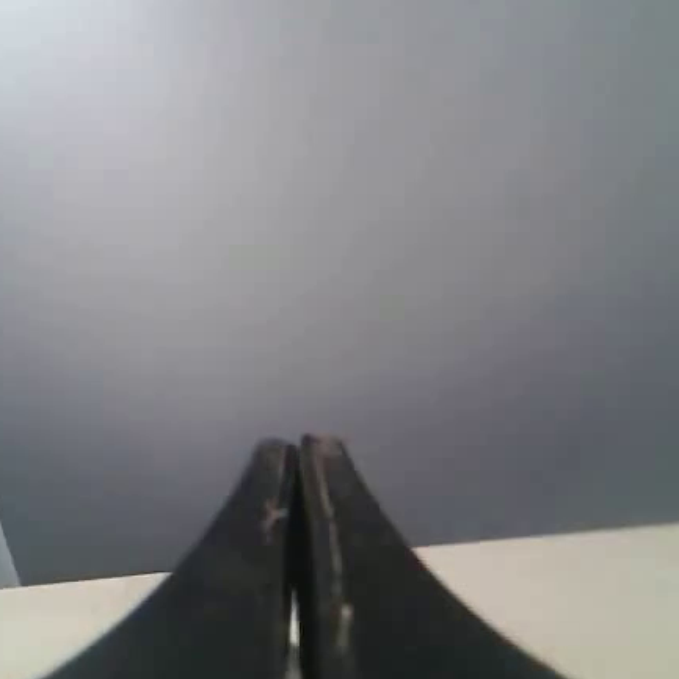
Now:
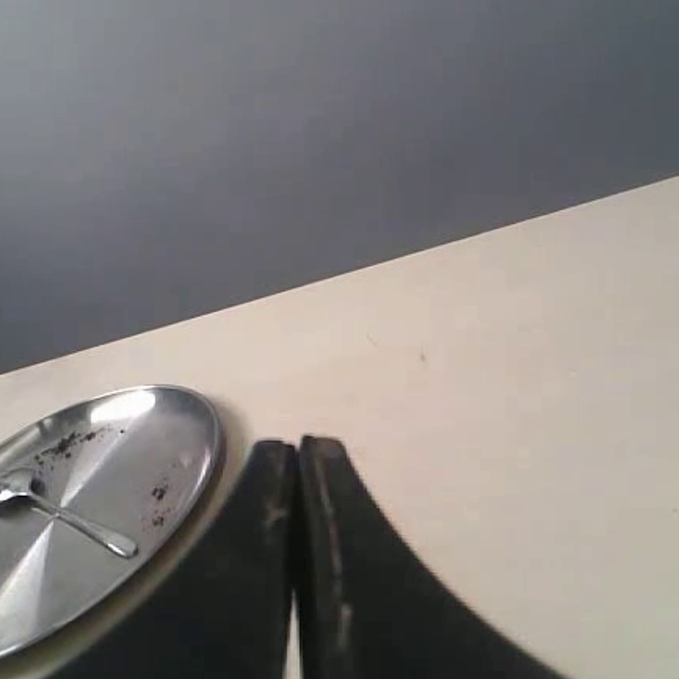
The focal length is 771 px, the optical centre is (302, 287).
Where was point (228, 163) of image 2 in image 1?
[363, 413]
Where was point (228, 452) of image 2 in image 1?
out of view
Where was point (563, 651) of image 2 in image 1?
out of view
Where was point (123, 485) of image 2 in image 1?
out of view
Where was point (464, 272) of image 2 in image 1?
[605, 583]
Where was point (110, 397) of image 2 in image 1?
hidden
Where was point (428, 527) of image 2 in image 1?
out of view
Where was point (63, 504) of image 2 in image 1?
out of view
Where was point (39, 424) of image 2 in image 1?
hidden
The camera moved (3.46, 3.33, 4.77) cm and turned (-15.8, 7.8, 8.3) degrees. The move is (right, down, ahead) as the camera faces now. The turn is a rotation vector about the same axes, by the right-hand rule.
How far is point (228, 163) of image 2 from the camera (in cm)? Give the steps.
In image 1: (363, 413)
Lens distortion: small
With the camera's turn undone = (363, 413) rotated by (15.8, -7.8, -8.3) degrees = (260, 197)
Parallax in y = 197 - 163 = 34 px
Pixels from centre = 197 - 287 = -90 px
Depth = (focal length × move down - pixels from centre × move ahead) / parallax = (771 × 3.33 - (-90) × 4.77) / 34 = (2567.43 - (-429.3)) / 34 = 2996.73 / 34 = 88.1 cm
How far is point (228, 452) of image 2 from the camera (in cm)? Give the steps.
In image 1: out of view, so can't triangulate
Depth ≈ 49.9 cm
